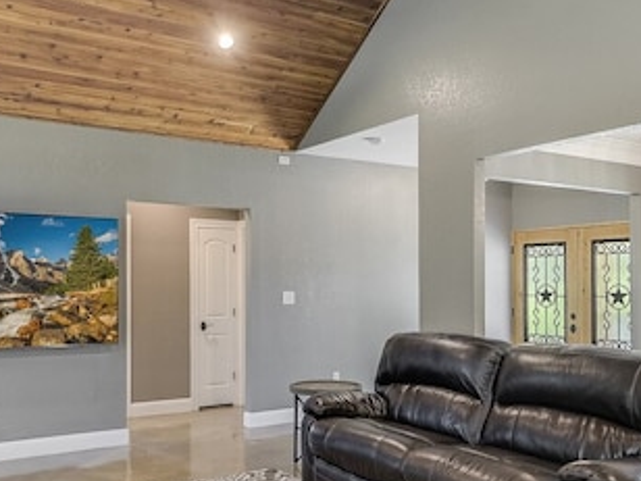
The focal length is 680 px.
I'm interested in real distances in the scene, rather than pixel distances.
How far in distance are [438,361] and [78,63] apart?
347 cm

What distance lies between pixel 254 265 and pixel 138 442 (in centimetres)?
197

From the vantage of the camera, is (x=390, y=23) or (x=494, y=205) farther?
(x=494, y=205)

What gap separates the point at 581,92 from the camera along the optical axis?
14.8 feet

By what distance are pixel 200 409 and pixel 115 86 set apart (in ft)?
12.1

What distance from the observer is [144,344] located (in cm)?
721

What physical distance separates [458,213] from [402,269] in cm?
244

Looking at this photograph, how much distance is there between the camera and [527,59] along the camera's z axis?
4848mm

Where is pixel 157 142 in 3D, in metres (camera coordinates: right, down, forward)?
(-1.46, -0.85, 6.12)

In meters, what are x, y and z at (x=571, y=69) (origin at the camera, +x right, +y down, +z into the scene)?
(1.62, -1.09, 4.57)

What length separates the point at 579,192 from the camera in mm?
7810

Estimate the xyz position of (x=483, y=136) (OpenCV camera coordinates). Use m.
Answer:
(1.19, -0.75, 5.12)

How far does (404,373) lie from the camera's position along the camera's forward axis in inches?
177

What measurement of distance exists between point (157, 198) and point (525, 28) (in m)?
3.31

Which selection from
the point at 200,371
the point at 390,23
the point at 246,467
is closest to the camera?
the point at 246,467

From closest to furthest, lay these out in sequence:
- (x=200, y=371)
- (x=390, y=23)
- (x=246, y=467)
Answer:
(x=246, y=467)
(x=390, y=23)
(x=200, y=371)

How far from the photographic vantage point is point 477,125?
5.17m

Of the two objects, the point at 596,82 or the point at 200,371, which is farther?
the point at 200,371

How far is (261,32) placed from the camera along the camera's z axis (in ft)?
18.4

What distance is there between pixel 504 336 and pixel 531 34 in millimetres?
4434

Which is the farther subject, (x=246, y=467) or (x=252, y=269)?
(x=252, y=269)

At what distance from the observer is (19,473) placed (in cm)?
479

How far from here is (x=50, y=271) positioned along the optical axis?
17.8ft
